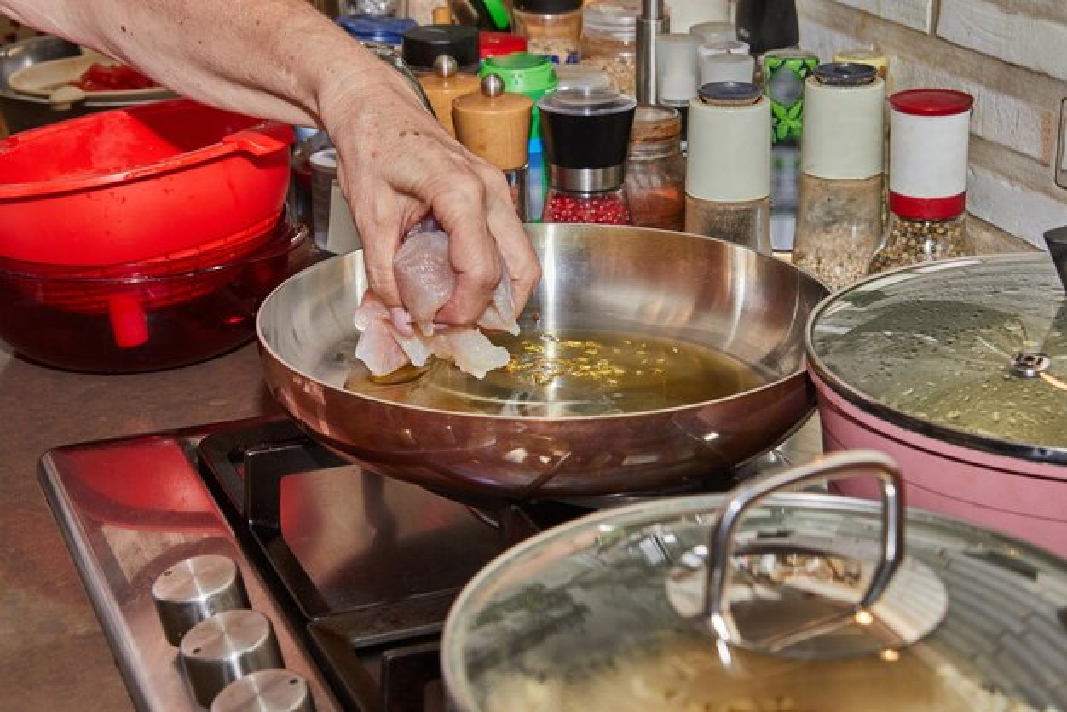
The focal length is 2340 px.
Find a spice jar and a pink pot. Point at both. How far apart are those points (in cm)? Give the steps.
Spice jar: pixel (841, 174), depth ≈ 168.2 cm
Pink pot: pixel (951, 474), depth ≈ 119.4 cm
Offset across the image ≈ 19.1 cm
Depth offset = 168.2 - 119.4 = 48.8 cm
Total distance = √(offset across the image² + depth offset²) = √(19.1² + 48.8²) = 52.4 cm
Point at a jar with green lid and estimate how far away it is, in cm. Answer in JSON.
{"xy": [532, 87], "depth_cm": 182.9}
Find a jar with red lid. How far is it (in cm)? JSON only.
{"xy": [926, 178], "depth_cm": 157.6}
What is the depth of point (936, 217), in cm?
158.7
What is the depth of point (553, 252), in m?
1.60
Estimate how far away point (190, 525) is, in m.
1.39
